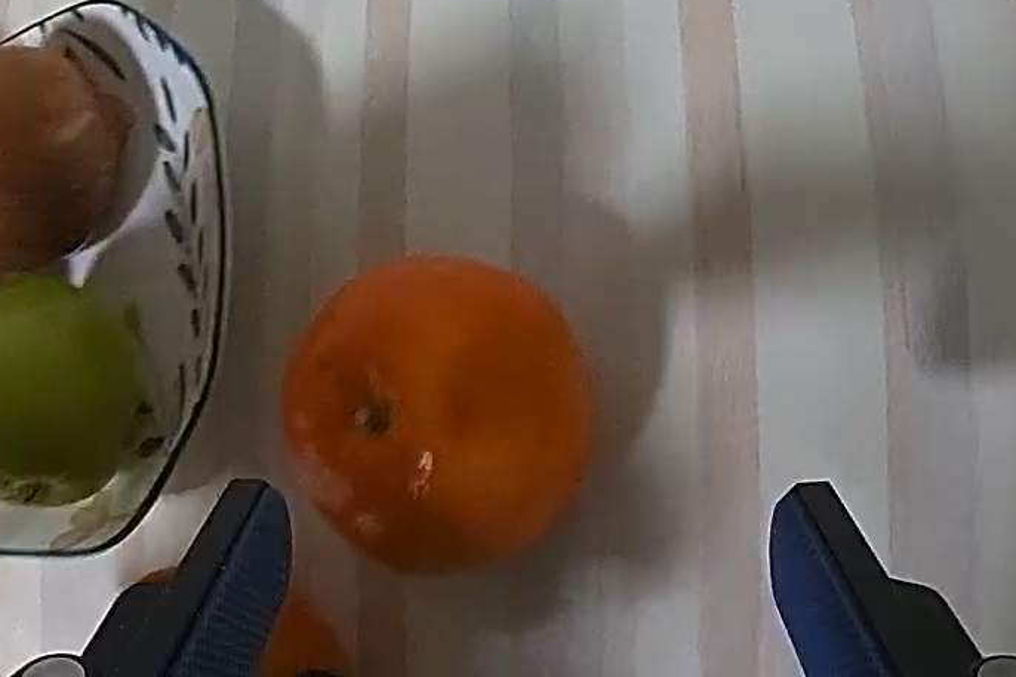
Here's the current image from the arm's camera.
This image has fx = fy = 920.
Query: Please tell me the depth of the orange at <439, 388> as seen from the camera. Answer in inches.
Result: 6.2 inches, roughly.
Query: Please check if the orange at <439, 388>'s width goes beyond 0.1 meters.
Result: Nope
